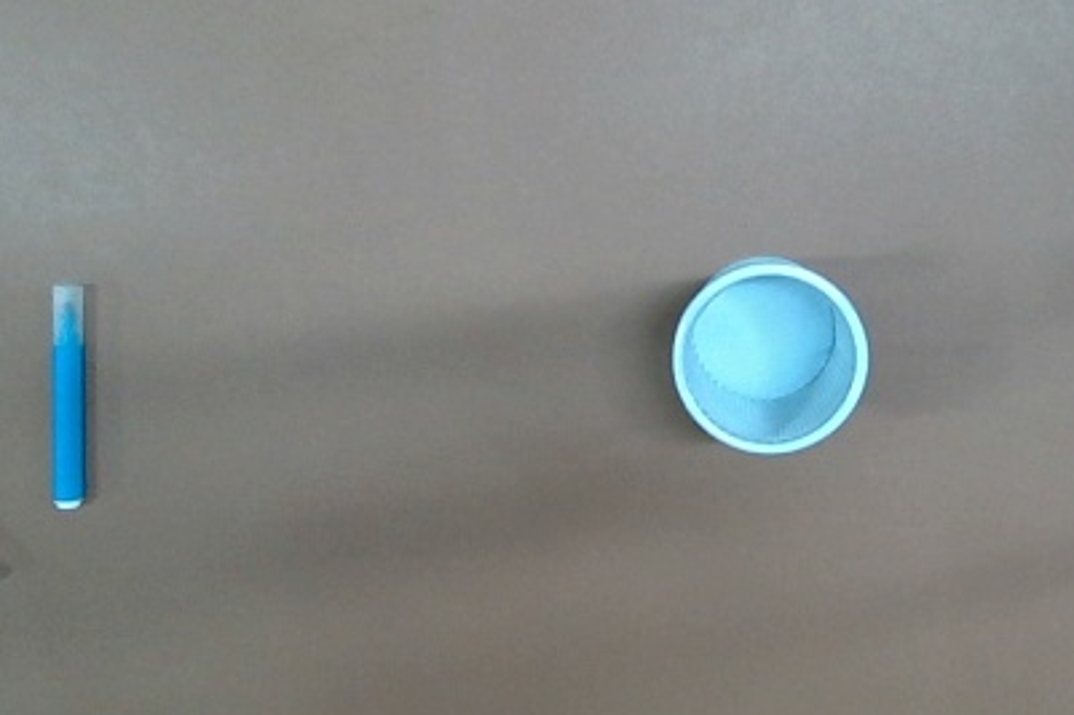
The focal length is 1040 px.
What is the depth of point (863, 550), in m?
0.603
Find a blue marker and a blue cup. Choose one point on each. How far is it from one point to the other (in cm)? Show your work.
Blue marker: pixel (65, 394), depth ≈ 58.7 cm
Blue cup: pixel (767, 354), depth ≈ 57.4 cm
Gap across the image ≈ 39.9 cm
Depth gap = 58.7 − 57.4 = 1.3 cm
Distance = √(gap across the image² + depth gap²) = √(39.9² + 1.3²) = 39.9 cm
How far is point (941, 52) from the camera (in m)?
0.541
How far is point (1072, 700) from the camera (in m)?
0.619
